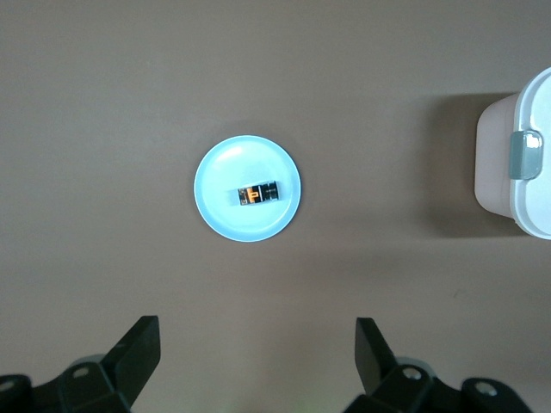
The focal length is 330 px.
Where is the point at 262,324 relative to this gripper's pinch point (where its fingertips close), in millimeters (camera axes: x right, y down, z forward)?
(-20, 155, 466)

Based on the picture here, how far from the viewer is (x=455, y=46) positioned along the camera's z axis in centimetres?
57.4

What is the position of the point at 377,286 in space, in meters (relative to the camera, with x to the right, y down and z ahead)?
(0.186, 0.142, 0.625)

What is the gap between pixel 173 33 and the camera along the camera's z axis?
56.5cm

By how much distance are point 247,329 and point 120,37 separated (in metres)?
0.567

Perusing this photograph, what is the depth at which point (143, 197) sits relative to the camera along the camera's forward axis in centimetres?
59.9

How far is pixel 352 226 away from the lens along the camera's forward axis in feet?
2.003

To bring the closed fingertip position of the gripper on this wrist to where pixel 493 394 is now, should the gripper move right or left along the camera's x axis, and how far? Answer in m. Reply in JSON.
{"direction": "right", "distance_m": 0.070}

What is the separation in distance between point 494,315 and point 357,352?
24.98 inches

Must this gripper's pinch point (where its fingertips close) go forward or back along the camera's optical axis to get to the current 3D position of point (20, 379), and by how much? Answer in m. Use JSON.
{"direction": "back", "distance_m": 0.063}

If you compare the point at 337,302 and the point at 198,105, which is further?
the point at 337,302

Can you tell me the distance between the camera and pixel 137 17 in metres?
0.561

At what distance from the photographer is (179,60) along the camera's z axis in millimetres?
571

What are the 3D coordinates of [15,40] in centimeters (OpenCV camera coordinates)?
(-44.4, -28.7, 56.3)

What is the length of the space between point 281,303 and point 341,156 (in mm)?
293

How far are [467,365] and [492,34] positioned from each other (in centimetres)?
61.2

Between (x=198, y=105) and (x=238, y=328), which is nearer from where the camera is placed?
(x=198, y=105)

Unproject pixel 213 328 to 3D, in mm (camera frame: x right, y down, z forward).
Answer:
(-122, 224, 630)

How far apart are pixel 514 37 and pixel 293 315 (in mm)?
629

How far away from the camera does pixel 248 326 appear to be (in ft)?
2.068

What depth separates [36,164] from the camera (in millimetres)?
589

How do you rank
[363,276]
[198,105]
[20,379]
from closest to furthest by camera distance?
[20,379]
[198,105]
[363,276]

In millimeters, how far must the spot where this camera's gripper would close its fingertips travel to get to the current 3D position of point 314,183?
456

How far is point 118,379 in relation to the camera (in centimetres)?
11.6

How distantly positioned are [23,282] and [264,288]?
1.469ft

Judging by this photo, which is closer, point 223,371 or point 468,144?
point 468,144

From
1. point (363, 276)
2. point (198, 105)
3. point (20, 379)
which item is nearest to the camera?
point (20, 379)
